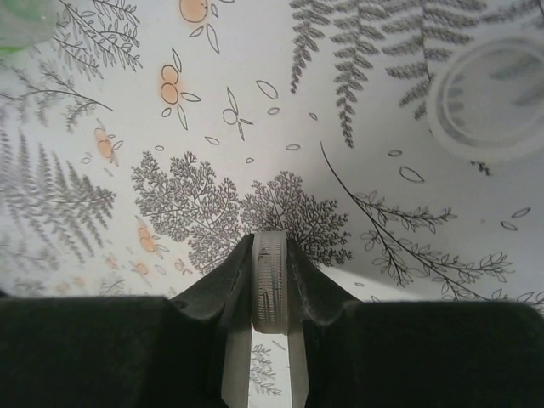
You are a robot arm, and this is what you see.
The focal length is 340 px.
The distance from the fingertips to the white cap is 3.0 cm.
